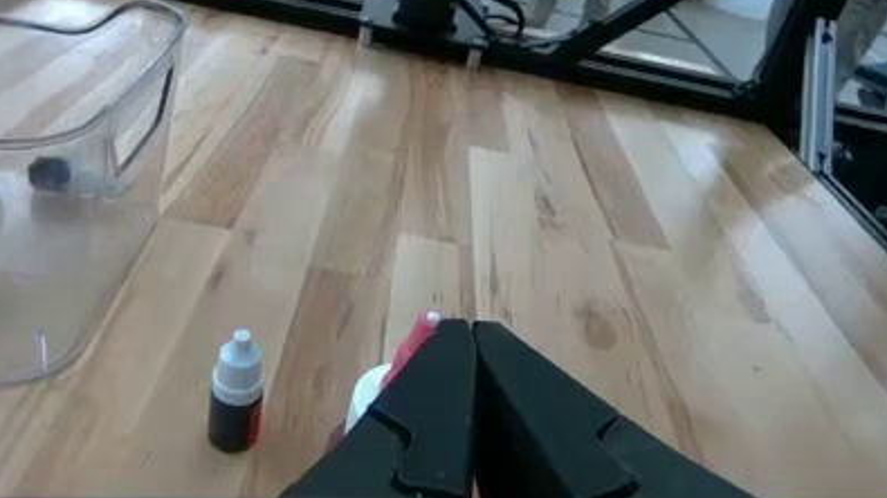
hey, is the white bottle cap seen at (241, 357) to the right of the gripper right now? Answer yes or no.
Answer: No
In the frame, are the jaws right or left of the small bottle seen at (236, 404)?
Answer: Right
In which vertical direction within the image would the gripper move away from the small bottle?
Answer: Up
